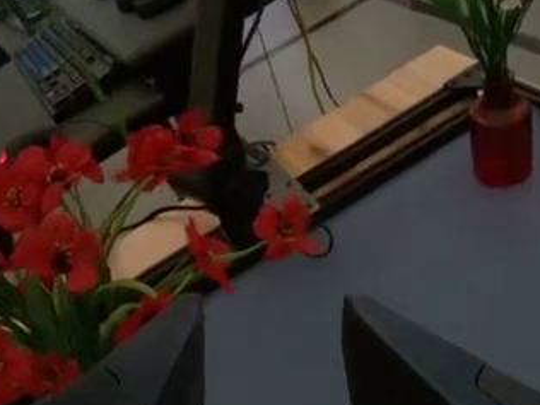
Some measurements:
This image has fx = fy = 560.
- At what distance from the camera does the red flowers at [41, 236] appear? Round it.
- 10 in.
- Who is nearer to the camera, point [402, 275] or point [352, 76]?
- Point [402, 275].
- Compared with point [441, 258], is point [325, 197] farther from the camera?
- Yes.
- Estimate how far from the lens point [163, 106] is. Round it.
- 36 in.
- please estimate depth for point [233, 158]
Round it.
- 23 in.
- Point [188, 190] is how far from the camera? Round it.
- 23 in.
